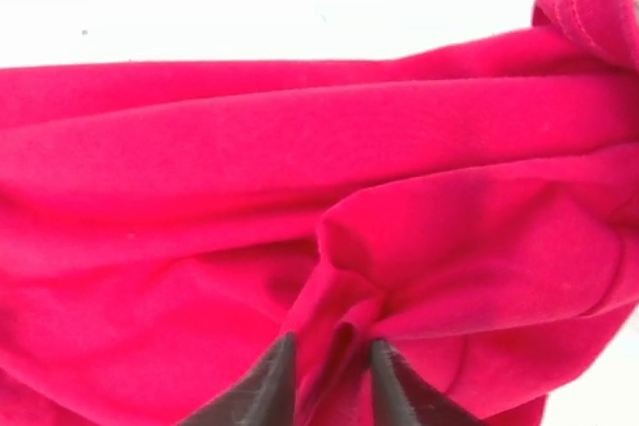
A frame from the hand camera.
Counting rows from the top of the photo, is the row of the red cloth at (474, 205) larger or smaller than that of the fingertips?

smaller

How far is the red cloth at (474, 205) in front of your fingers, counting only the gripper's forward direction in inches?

about 1.3 inches

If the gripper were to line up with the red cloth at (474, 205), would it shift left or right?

right

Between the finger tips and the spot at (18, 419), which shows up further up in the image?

the finger tips

